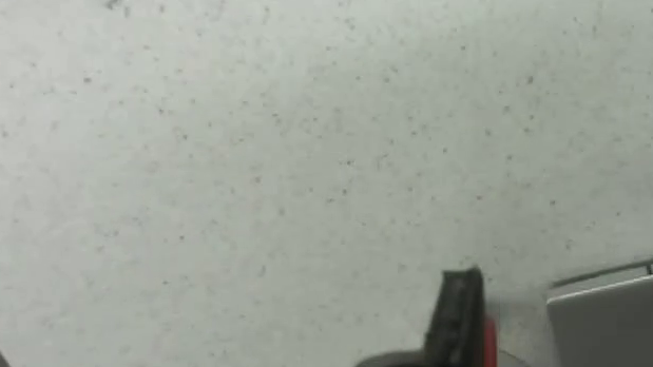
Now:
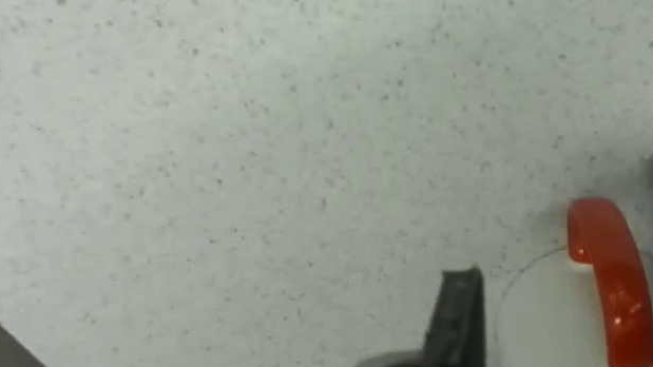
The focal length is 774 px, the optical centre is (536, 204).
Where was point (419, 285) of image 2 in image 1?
[329, 350]
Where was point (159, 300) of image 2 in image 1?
[110, 319]
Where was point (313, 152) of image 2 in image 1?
[263, 230]
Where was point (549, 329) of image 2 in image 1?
out of view
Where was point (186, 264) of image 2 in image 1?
[139, 296]
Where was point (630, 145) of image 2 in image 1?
[523, 274]
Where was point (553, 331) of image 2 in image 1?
out of view
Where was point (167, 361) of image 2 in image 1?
out of view
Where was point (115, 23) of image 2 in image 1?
[126, 104]
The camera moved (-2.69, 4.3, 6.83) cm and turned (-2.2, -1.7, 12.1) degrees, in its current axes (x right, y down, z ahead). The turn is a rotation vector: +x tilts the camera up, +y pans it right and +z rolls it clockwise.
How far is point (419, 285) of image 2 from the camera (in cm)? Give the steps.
In image 1: (329, 350)
Lens distortion: small
Without the rotation = (329, 350) rotated by (2.2, 1.7, -12.1) degrees = (386, 356)
Shift in y = 356 - 285 = 71 px
Pixels from centre = 356 - 204 = 152 px
Depth = (focal length × move down - pixels from centre × move ahead) / shift = (774 × 4.3 - 152 × 6.83) / 71 = (3328.2 - 1038.16) / 71 = 2290.04 / 71 = 32.3 cm
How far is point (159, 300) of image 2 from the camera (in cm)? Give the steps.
In image 1: (110, 319)
Lens distortion: small
Without the rotation = (110, 319) rotated by (2.2, 1.7, -12.1) degrees = (172, 370)
Shift in y = 370 - 300 = 70 px
Pixels from centre = 370 - 204 = 166 px
Depth = (focal length × move down - pixels from centre × move ahead) / shift = (774 × 4.3 - 166 × 6.83) / 70 = (3328.2 - 1133.78) / 70 = 2194.42 / 70 = 31.3 cm
